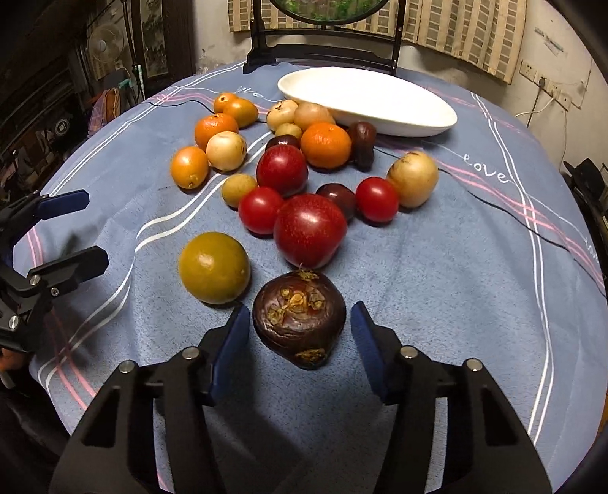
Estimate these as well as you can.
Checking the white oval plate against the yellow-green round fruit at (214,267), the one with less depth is the yellow-green round fruit.
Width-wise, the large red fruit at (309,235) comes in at 3.8 cm.
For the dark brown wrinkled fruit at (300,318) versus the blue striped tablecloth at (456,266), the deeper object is the blue striped tablecloth.
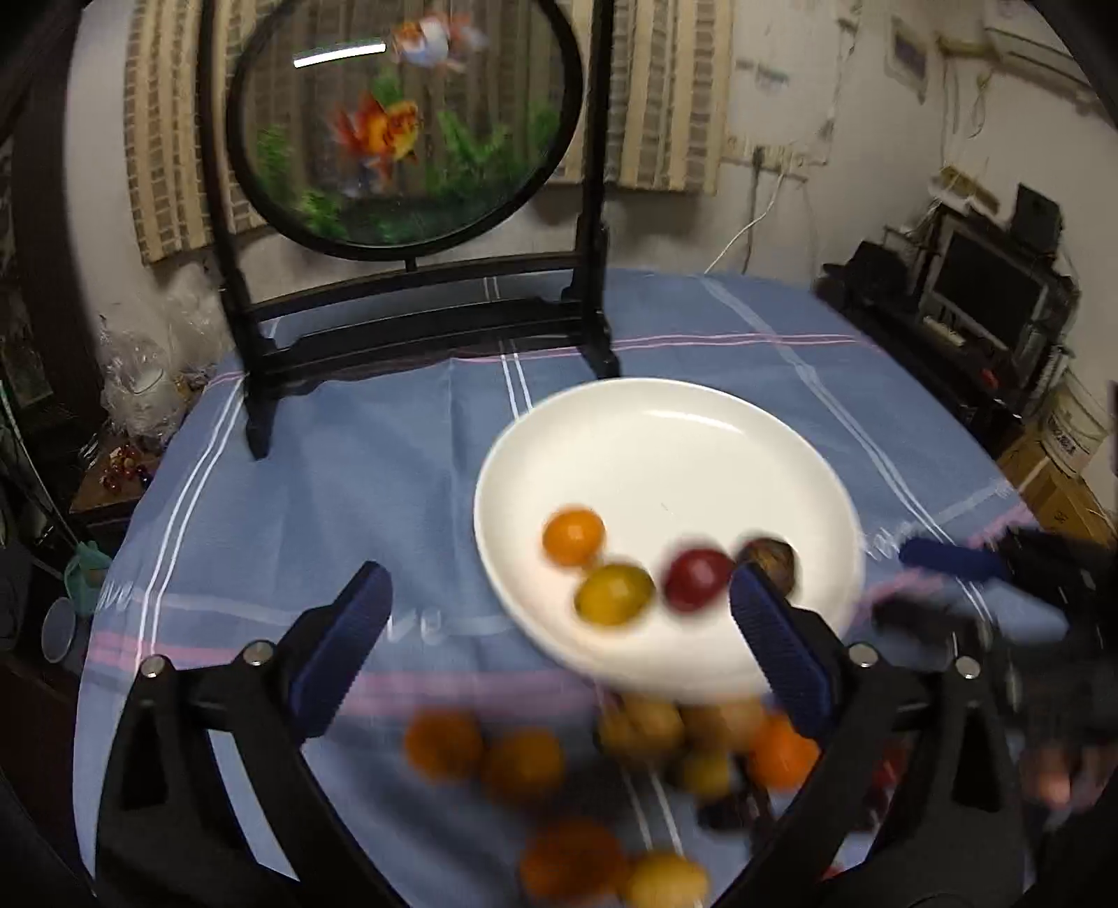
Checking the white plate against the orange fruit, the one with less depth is the orange fruit.
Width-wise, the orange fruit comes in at 3.6 cm.
